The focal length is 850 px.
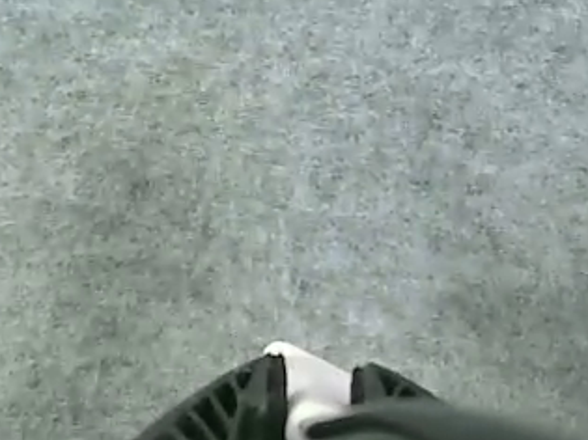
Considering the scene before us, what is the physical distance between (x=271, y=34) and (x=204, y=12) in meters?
0.03

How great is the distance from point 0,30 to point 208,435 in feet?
0.72

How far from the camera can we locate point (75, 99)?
0.28 meters

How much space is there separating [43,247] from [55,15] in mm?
84

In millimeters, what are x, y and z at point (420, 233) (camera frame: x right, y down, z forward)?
(36, 4, 241)

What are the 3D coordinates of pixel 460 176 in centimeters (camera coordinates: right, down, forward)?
(4.9, -1.3, 24.6)

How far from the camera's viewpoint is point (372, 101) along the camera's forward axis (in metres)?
0.26

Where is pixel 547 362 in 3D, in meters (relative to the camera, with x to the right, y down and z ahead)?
(0.068, 0.038, 0.222)

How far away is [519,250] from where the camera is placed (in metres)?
0.23

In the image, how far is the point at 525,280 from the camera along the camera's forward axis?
0.23m

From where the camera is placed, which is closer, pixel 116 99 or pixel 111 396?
pixel 111 396

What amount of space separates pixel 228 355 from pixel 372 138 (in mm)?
77

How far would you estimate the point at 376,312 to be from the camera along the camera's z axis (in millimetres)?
234

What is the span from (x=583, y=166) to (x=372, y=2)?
0.09 metres

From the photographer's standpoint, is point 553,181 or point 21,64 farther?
point 21,64

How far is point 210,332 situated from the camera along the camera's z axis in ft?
0.79

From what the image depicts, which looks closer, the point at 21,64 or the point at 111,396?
the point at 111,396

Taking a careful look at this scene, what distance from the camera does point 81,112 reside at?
0.28 metres

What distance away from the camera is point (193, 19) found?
283 millimetres

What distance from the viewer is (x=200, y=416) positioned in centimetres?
12.0
